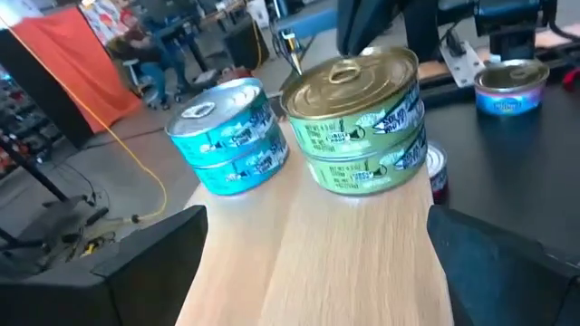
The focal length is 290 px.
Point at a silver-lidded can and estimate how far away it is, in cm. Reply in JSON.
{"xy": [436, 161], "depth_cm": 34.5}
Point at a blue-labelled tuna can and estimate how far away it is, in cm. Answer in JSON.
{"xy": [510, 81], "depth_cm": 40.1}
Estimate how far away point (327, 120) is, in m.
0.166
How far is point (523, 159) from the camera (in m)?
0.343
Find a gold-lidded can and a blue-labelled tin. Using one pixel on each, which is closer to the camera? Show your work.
Gold-lidded can: pixel (353, 104), depth ~ 16.1 cm
Blue-labelled tin: pixel (222, 122), depth ~ 20.8 cm
Comparison: 16.1 < 20.8
Closer: gold-lidded can
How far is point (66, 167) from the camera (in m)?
3.701
